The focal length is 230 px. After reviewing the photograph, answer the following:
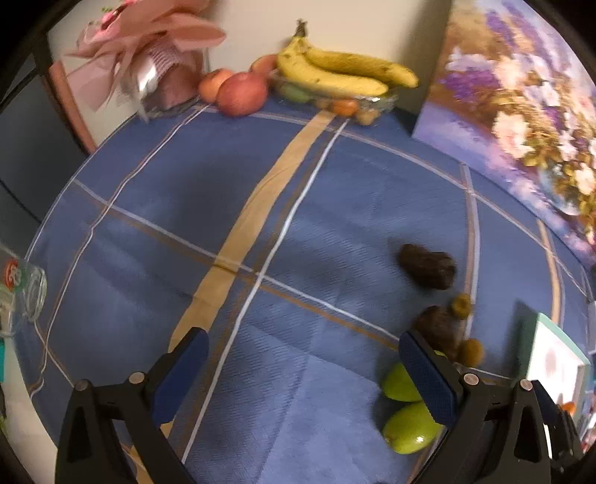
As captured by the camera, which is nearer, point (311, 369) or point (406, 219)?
point (311, 369)

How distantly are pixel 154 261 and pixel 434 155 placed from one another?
14.75 inches

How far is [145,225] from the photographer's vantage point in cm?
20.0

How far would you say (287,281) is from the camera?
0.182 meters

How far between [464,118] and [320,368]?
1.194 ft

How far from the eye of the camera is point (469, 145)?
0.241 metres

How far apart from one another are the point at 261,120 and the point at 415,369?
0.332m

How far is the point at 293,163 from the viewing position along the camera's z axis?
23.4cm

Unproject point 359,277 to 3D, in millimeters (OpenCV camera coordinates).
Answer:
(48, 14, 185)

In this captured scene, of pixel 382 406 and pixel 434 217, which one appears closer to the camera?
pixel 382 406

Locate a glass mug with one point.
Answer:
[22,294]

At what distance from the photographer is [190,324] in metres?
0.164

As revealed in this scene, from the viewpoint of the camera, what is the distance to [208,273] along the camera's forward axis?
0.182 m

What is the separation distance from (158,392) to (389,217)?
0.730 feet

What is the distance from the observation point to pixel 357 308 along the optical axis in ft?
0.576

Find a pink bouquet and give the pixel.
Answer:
(149, 56)

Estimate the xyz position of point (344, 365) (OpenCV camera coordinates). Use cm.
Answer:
(3.2, 7.8, 15.7)

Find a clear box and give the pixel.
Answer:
(323, 101)

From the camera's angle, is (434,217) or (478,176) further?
(478,176)

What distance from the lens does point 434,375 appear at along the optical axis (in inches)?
2.79
